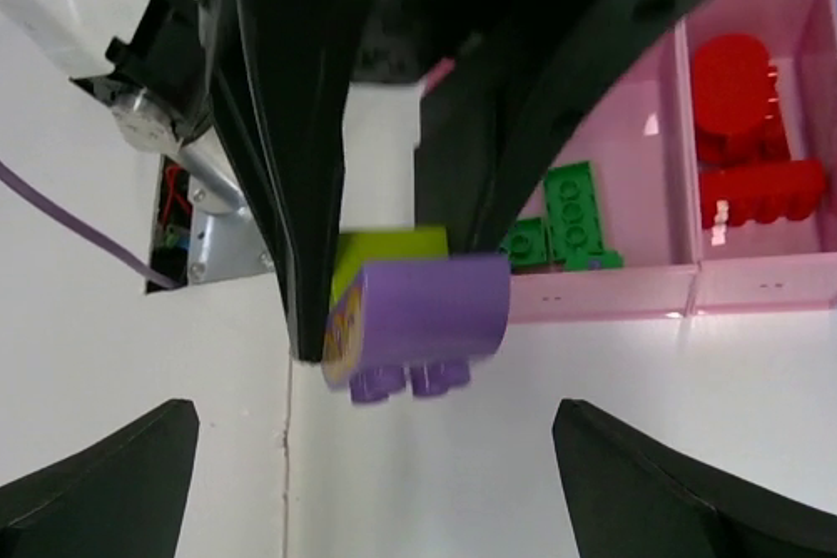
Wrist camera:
Input: which closer to fingertip, the green brick at (525, 246) or the purple lego at (420, 318)
Output: the purple lego
